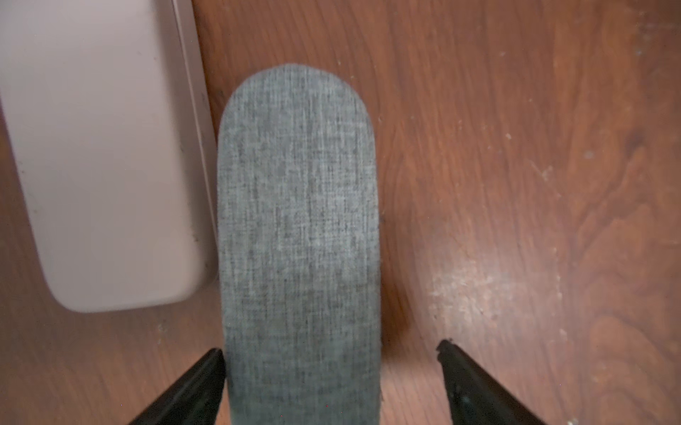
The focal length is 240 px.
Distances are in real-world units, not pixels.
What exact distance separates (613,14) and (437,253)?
11.5cm

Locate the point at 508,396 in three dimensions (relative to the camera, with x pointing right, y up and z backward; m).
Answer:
(0.050, -0.049, -0.069)

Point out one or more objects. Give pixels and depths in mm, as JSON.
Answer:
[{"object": "grey fabric case", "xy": [298, 220], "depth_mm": 82}]

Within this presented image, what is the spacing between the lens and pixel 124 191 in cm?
9.1

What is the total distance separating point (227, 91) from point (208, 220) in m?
0.059

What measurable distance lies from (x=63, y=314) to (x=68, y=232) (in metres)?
0.073

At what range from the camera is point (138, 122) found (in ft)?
0.292

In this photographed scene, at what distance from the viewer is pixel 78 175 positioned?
91 millimetres

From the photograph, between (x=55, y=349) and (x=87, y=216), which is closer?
(x=87, y=216)

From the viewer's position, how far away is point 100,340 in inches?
5.14

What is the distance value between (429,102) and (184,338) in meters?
0.164

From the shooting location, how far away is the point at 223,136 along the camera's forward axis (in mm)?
88

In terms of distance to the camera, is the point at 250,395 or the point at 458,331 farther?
the point at 458,331

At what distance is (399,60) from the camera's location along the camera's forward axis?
10.5 cm

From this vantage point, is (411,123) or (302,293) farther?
(411,123)

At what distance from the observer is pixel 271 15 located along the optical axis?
0.108 meters

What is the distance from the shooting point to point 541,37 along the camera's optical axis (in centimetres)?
10.0

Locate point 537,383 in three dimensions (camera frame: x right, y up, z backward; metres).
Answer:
(0.097, -0.075, -0.114)
